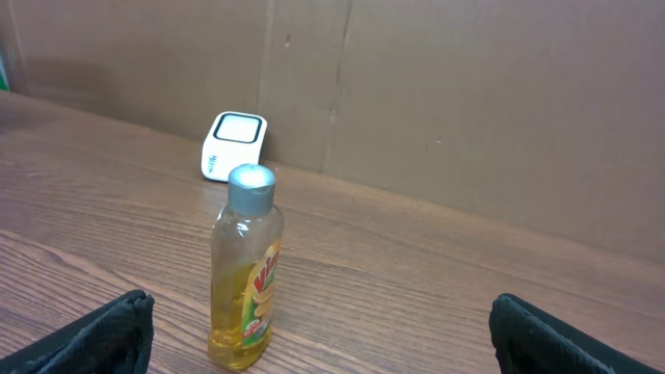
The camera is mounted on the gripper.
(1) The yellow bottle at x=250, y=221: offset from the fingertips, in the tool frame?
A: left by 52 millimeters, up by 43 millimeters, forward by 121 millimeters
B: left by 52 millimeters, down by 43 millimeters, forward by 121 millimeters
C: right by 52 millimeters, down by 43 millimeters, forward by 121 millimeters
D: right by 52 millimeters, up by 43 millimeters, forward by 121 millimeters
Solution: B
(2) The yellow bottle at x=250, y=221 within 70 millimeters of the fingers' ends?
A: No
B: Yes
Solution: A
